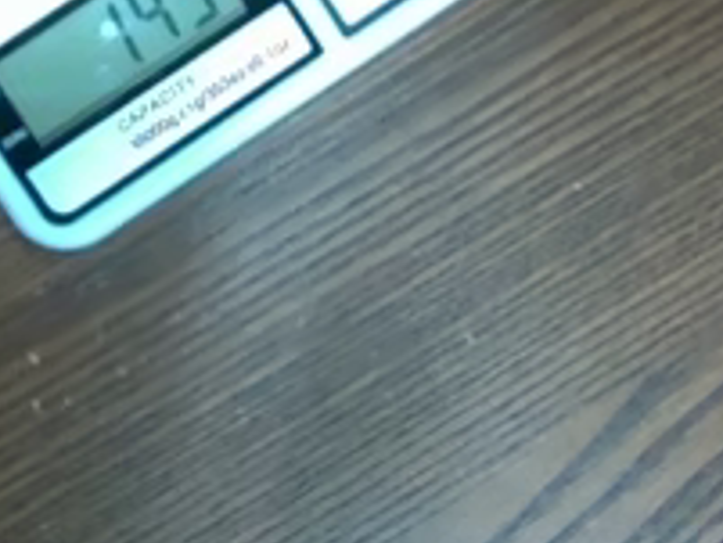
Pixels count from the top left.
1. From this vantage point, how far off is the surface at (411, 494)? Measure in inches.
I'd estimate 11.0in.
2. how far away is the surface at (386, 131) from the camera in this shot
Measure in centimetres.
Roughly 27.0cm.
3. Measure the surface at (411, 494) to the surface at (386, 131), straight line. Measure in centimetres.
roughly 8.4cm
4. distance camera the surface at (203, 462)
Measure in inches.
Maybe 10.6in.
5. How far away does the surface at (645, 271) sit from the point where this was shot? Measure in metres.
Somewhere near 0.286m.
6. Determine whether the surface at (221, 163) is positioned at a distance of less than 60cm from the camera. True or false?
True
